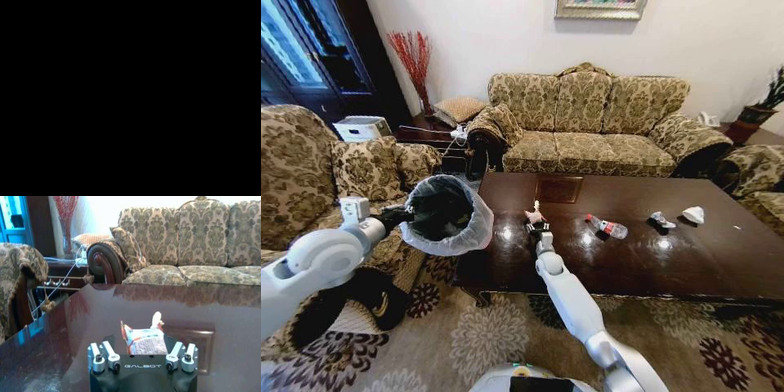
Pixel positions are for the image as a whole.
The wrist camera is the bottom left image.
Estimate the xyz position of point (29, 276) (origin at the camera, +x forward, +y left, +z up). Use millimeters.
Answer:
(761, 594, 83)

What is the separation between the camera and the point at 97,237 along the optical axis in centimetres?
159.5

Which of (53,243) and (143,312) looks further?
(53,243)

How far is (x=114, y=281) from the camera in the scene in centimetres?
114.3

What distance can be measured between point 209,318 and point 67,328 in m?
0.399

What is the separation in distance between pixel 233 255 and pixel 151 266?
0.893 m

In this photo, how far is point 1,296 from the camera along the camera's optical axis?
2.195 feet

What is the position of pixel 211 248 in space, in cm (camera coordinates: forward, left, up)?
(145.3, -87.9, 38.8)

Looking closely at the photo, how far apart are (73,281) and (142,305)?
104.9 cm

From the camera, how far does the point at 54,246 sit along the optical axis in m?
2.132

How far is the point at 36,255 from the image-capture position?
0.822 metres

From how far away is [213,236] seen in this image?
1.446 m

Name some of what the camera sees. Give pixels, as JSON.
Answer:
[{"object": "crumpled wrapper", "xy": [143, 339]}]

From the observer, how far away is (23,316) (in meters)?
0.757

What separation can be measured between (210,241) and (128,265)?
0.961m

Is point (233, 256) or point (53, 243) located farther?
point (53, 243)

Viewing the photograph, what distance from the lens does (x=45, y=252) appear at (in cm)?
197.7

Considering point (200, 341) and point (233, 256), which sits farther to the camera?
point (233, 256)
